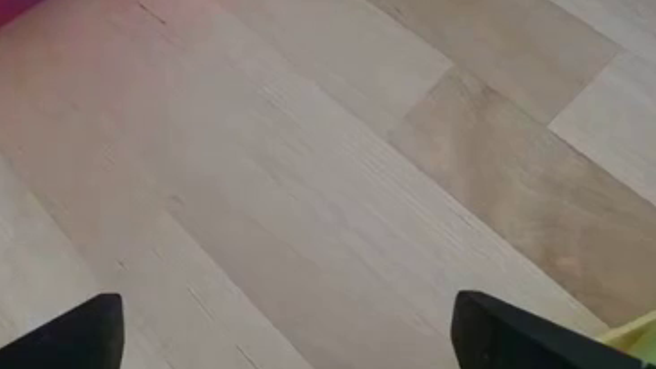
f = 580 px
> Camera-to-point at [536, 249] range?
Its depth is about 0.245 metres.
> Work out how far the point at [554, 326] is from the point at [199, 183].
They're about 0.207 metres apart.
> Tell me how far into the scene the point at [499, 119] sits, measured from the camera.
About 0.264 metres.
> How much distance separates the camera from the point at [147, 76]?
I'd say 0.298 metres.
